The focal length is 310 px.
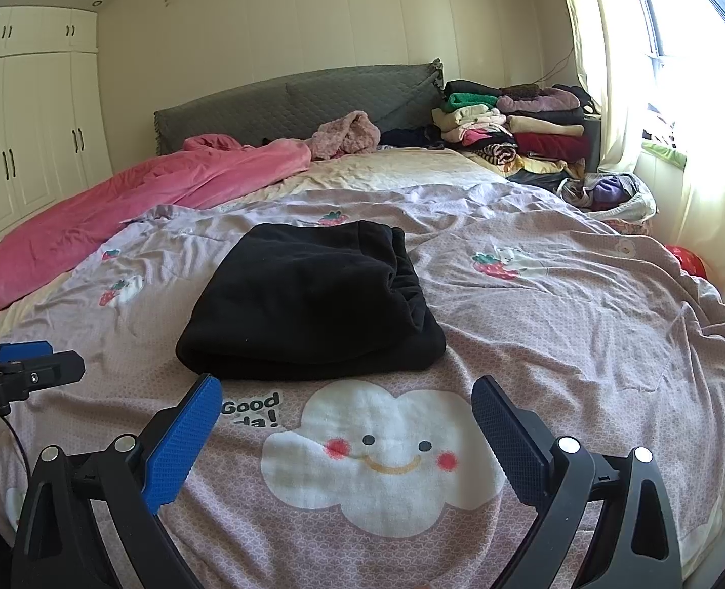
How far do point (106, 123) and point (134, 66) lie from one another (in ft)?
1.98

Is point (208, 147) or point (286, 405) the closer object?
point (286, 405)

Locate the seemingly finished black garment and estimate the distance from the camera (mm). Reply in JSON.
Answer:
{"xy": [309, 299], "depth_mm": 234}

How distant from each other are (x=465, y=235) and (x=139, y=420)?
17.01 inches

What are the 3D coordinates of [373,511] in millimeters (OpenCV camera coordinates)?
(7, 116, 137)

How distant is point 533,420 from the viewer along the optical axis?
2.98 inches

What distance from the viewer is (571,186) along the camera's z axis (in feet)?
4.21

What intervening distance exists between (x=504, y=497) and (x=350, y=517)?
0.276ft

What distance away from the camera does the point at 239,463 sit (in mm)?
162

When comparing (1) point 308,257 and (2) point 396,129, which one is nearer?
(1) point 308,257

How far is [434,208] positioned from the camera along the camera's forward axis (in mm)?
518

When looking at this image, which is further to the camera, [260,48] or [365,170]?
[260,48]

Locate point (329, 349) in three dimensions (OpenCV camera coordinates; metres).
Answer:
(-0.022, 0.038, 0.210)

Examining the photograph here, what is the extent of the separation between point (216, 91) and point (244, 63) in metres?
0.31

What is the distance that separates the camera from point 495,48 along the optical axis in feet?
5.65

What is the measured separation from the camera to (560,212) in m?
0.42

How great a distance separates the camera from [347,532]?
128 mm

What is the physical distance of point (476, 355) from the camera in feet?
0.70
